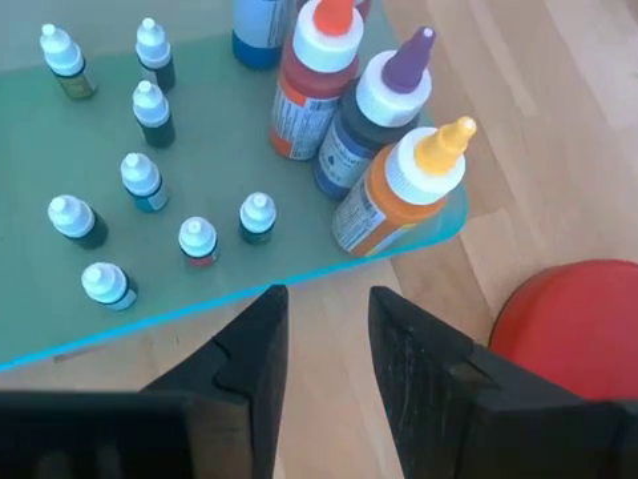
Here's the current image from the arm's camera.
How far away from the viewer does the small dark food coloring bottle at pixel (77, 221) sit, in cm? 19.7
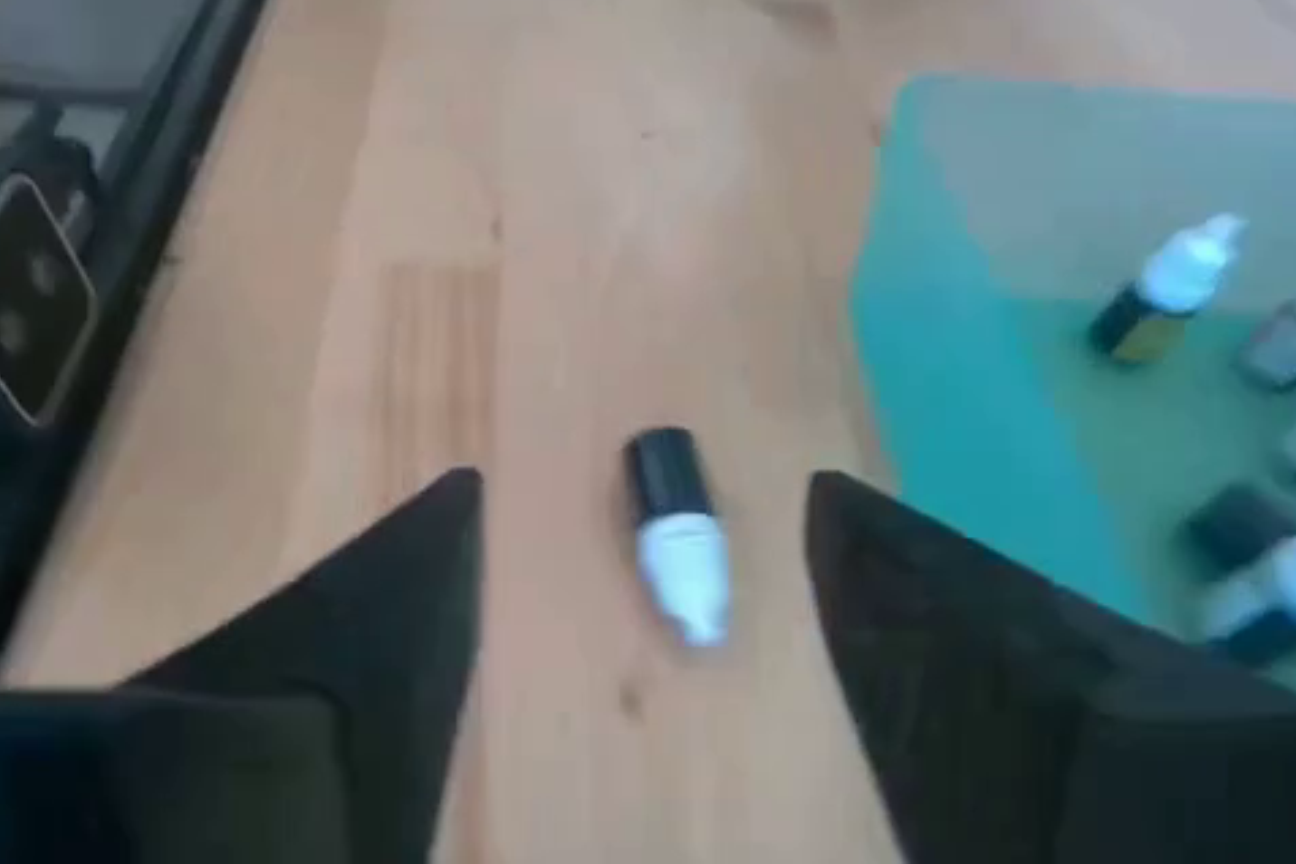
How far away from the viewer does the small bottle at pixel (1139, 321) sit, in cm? 24.5
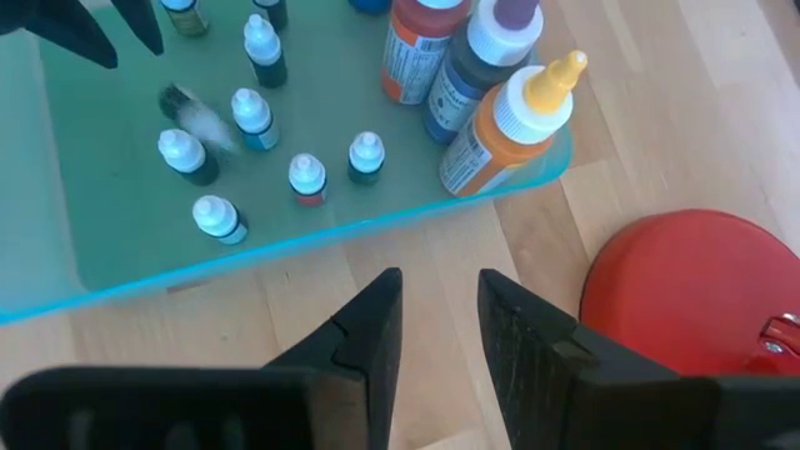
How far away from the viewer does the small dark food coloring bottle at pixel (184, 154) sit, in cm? 18.6
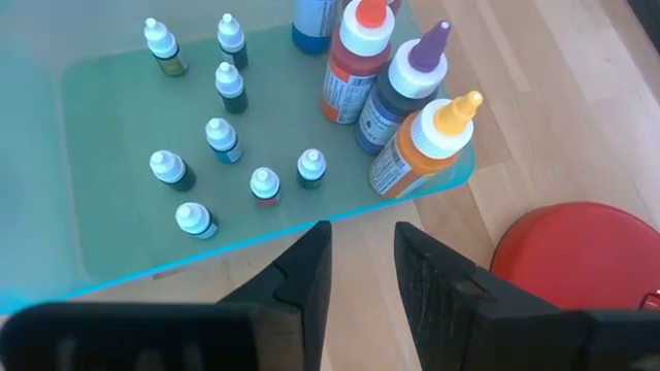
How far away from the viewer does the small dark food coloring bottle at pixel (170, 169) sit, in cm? 19.6
